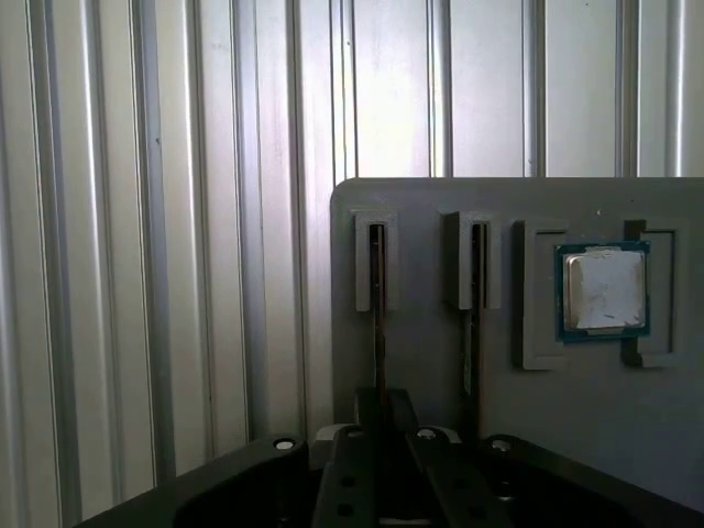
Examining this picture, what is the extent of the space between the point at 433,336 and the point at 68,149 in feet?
0.55

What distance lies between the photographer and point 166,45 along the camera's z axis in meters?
0.17

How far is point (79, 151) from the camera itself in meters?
0.17

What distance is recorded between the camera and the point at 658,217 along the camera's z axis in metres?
0.17

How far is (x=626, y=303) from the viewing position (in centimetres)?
16.4

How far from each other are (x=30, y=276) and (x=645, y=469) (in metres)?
0.27

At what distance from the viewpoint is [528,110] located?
0.18m

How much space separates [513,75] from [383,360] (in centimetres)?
12.7

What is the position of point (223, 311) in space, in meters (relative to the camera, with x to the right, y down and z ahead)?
(-0.053, 0.018, 0.179)

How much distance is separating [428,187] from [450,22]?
2.74 inches

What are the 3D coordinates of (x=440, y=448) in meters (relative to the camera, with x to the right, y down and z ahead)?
(0.023, 0.046, 0.112)

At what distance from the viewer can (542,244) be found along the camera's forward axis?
165 mm

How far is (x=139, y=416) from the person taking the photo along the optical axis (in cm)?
18.1

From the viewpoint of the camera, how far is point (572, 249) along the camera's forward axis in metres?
0.16

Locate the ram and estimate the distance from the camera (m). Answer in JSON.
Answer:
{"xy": [378, 330], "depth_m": 0.167}
